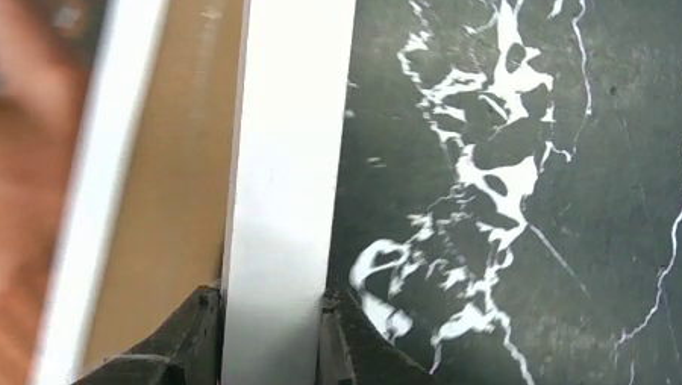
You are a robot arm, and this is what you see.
From where the camera is, is the spot at column 255, row 21 the more distant one compared to the spot at column 466, row 143? Write 1 for yes and 0 for no.
=> 0
I want to know how far the spot at column 14, row 255 is from the camera.
=> 23 cm
So how far away from us is the spot at column 576, row 279 in this picture?
=> 23 cm
What's the range from the camera to the spot at column 500, row 316?
=> 23 cm
